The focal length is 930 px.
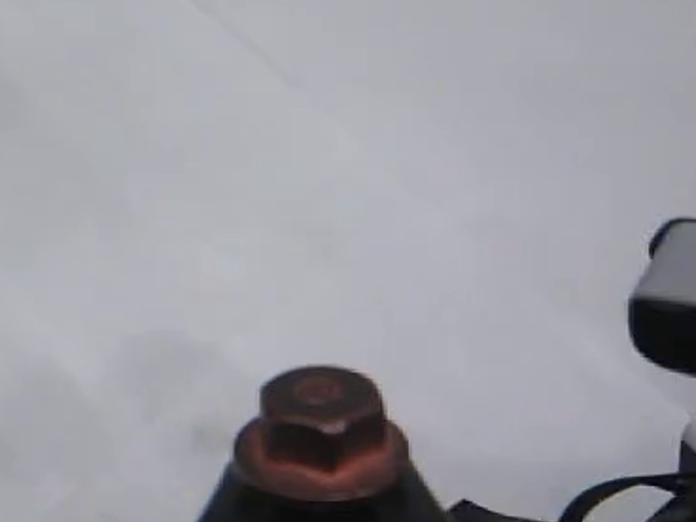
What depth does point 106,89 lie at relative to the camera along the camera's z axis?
589mm

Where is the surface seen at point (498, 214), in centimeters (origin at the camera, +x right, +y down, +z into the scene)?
(10.2, -3.2, 64.2)

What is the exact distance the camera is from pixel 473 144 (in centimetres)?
62.7

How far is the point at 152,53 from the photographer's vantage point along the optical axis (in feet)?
2.12

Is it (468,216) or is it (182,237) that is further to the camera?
(468,216)

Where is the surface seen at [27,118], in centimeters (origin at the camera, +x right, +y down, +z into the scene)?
(-18.3, -8.2, 52.8)

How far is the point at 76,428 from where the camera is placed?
40.4 cm

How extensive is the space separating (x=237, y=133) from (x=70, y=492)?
31.9 cm

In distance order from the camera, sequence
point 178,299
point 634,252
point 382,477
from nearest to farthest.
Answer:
point 382,477, point 178,299, point 634,252

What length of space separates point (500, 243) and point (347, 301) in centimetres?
13.7

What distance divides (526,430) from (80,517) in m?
0.30

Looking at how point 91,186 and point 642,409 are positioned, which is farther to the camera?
point 642,409

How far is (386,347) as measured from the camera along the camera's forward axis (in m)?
0.56

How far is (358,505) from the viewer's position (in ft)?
0.32

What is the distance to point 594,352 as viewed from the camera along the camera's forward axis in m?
0.66

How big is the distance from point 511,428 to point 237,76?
0.32 m

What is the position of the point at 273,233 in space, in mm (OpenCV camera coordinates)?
(-47, -17, 582)

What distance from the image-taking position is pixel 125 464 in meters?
0.41

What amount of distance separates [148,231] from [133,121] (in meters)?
0.10

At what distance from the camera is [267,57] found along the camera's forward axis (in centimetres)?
67.0

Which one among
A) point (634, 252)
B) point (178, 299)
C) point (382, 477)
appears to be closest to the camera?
point (382, 477)

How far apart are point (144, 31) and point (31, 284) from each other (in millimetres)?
276

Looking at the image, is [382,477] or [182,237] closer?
[382,477]
